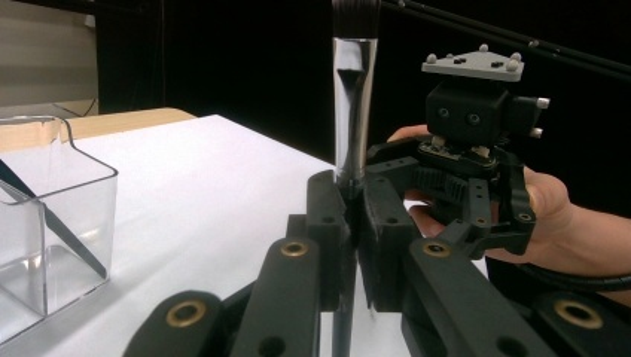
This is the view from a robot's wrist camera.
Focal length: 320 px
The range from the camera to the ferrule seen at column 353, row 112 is 8.1 centimetres.
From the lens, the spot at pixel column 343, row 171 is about 9.2 centimetres away.
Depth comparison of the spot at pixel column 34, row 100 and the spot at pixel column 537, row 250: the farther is the spot at pixel column 34, row 100.
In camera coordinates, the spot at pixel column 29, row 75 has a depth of 131.0 centimetres.
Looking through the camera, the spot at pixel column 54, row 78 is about 140.2 centimetres away.
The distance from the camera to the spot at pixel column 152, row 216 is 29.7 centimetres.
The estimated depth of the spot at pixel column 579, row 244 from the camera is 26.4 centimetres.
